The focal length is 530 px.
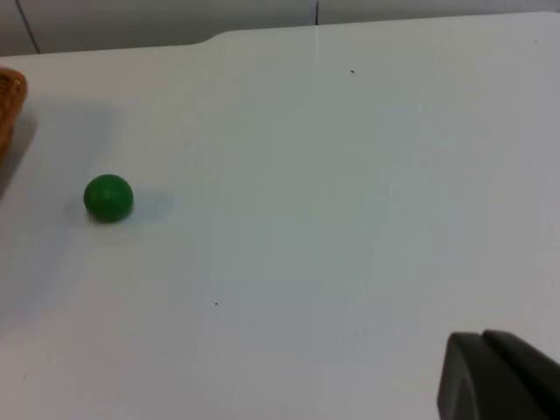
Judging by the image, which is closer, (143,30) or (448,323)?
(448,323)

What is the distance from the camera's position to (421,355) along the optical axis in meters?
0.418

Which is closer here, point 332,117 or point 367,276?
point 367,276

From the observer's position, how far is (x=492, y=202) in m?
0.523

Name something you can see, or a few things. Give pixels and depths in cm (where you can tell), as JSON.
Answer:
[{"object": "basket", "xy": [10, 96]}, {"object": "ball", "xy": [108, 197], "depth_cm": 49.5}]

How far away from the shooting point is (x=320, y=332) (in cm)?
43.3

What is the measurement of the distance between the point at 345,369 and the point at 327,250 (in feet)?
0.383

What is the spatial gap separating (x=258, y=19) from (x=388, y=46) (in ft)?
0.639

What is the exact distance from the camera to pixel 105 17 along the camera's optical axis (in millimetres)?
757

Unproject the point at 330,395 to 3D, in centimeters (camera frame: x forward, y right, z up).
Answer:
(39.8, 3.8, -12.7)

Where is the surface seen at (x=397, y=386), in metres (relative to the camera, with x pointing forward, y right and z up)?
(0.402, 0.089, -0.121)

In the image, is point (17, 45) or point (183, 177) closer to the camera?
point (183, 177)

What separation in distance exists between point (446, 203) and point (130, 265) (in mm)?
306

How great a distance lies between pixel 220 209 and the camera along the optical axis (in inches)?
20.61

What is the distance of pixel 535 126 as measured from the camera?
0.597 meters

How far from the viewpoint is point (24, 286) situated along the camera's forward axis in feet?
1.534

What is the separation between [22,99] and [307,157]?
0.991 feet

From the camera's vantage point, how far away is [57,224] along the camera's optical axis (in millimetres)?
514
